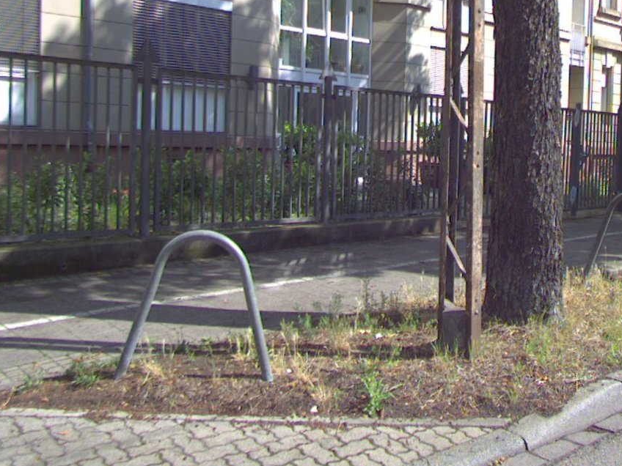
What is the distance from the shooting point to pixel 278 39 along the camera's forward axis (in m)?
17.9

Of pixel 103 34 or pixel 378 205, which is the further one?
pixel 103 34

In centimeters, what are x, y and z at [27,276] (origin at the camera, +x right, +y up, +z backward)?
(-258, -37, -709)

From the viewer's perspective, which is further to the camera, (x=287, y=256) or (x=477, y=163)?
(x=287, y=256)

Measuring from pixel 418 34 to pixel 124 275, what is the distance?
1315 cm

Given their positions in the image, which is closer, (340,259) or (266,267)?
(266,267)

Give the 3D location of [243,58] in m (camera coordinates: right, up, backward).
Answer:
(-1.38, 3.51, -15.20)

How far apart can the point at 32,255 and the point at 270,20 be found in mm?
9745

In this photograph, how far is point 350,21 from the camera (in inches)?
692

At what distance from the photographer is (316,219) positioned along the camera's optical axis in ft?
31.4

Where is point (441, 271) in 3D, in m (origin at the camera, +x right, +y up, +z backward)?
(1.34, -0.38, -7.38)

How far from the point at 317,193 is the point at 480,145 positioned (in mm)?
5640

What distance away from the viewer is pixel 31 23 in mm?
12669

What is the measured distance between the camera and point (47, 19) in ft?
41.8

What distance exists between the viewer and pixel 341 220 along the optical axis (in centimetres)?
972

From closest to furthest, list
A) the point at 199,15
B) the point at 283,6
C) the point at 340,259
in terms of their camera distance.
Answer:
the point at 340,259, the point at 199,15, the point at 283,6

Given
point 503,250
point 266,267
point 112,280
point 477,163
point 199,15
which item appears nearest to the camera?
point 477,163

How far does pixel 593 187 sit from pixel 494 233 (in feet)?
40.9

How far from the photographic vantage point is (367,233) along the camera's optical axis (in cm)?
974

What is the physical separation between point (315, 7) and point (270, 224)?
12.5 m

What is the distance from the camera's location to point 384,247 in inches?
358

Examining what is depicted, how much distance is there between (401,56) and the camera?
18108 mm

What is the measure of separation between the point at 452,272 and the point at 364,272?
918 millimetres
